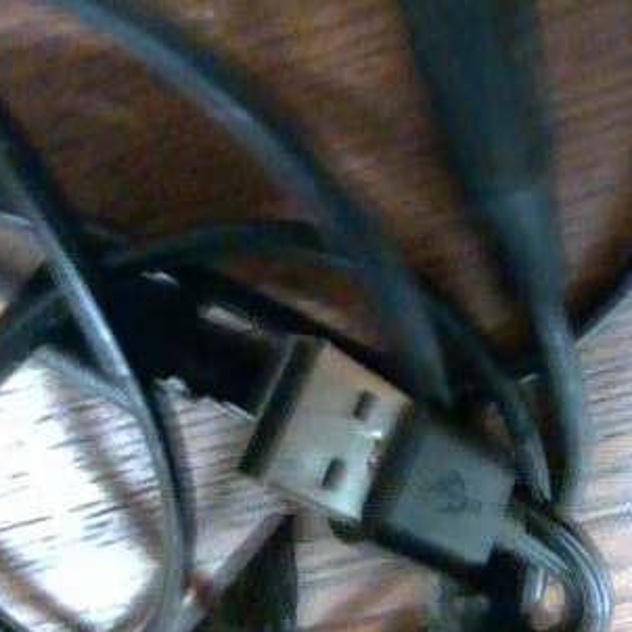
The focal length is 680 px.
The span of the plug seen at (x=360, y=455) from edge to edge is 0.5in.
